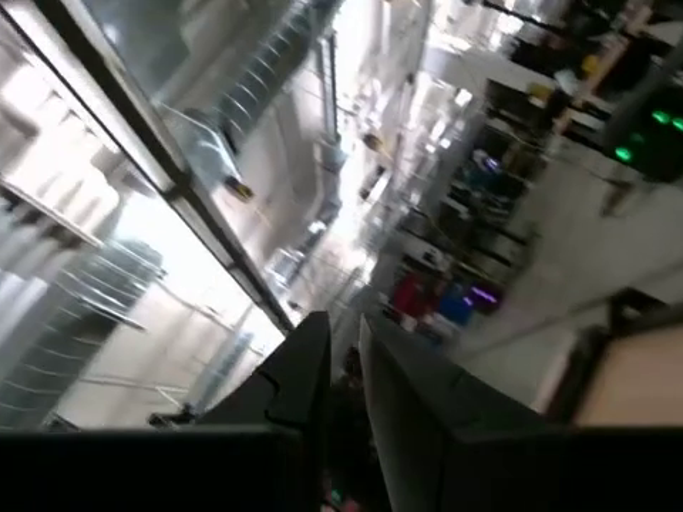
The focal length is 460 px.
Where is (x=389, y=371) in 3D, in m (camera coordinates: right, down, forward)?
(0.008, 0.021, 0.083)

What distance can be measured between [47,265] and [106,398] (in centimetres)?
182.5

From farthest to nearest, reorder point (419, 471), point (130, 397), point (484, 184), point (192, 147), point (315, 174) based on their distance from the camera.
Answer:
1. point (484, 184)
2. point (315, 174)
3. point (130, 397)
4. point (192, 147)
5. point (419, 471)

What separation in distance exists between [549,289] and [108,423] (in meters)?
4.21

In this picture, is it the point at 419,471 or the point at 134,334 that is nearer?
the point at 419,471

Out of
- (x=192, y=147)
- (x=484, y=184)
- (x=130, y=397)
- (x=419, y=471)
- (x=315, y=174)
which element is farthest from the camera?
(x=484, y=184)

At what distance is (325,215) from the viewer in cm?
540.4

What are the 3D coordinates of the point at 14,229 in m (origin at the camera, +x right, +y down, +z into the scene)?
(-1.446, -0.116, 1.932)

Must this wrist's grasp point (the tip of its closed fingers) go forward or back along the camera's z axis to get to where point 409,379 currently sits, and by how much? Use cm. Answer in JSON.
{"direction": "back", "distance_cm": 3.6}

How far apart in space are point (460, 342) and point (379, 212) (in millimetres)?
2215

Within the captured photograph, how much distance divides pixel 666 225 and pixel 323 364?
3619mm

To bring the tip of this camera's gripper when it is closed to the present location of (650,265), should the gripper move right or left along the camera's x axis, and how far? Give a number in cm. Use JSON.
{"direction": "right", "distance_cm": 186.4}

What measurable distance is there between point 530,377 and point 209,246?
2697mm

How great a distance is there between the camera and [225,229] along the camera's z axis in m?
2.90

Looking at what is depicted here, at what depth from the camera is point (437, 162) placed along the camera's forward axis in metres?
5.59

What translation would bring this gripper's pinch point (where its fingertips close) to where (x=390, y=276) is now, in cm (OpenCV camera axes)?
(61.3, 24.4, 587.6)

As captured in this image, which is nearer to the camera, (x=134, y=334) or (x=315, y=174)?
(x=134, y=334)

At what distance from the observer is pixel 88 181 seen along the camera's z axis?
210.6 cm

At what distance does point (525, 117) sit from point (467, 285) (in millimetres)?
2542

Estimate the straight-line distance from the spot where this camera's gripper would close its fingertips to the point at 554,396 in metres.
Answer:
0.78

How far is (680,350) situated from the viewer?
1.834ft

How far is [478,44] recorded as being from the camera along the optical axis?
4507mm

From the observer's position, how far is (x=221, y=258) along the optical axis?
3.19 metres

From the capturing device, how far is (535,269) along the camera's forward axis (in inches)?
215.98

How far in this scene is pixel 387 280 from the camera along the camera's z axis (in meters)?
5.99

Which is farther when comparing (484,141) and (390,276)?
(390,276)

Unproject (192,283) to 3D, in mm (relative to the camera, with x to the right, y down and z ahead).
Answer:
(-1254, 233, 3813)
